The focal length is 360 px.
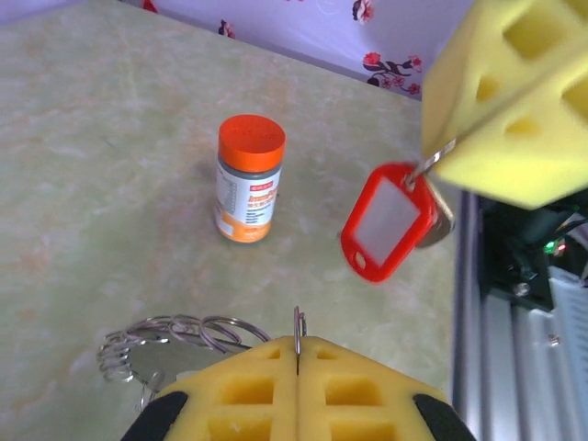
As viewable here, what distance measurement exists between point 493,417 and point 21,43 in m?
0.72

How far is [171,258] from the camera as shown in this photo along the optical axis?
0.32m

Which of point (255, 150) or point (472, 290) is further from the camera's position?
point (472, 290)

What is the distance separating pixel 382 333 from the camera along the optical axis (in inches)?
11.87

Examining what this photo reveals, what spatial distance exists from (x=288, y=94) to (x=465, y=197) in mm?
296

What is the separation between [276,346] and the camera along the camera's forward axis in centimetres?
8.4

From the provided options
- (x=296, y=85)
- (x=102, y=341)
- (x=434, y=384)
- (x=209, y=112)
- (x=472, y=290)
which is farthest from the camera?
(x=296, y=85)

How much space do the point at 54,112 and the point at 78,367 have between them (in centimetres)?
32.1

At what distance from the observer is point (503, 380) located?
293mm

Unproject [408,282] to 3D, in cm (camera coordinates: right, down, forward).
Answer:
(10.9, 5.9, 34.4)

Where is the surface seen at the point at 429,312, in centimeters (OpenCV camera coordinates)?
(12.2, 8.4, 32.4)

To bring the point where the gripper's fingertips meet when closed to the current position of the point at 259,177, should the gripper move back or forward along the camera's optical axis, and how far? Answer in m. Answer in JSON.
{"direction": "forward", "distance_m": 0.184}

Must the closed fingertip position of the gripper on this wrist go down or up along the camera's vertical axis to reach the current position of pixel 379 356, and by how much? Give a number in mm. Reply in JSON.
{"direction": "down", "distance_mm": 79}

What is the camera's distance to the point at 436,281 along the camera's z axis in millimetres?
350

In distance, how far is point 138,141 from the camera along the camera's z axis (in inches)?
16.36

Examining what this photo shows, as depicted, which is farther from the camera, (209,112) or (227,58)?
(227,58)

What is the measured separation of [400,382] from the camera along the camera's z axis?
0.07m

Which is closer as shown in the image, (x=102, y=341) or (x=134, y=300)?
(x=102, y=341)

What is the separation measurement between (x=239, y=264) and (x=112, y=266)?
0.10 meters

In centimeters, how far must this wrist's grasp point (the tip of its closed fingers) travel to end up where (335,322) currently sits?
21.6

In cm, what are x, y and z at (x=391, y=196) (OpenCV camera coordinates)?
(2.5, -0.6, 9.2)

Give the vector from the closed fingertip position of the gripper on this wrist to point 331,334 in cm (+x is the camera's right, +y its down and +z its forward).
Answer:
(2.9, 6.3, 19.8)

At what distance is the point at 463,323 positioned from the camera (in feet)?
1.08

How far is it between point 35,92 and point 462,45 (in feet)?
1.72

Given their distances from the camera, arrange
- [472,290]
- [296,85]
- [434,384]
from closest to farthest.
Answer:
[434,384] < [472,290] < [296,85]

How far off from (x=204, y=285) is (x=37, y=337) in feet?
0.40

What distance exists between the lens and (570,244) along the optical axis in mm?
421
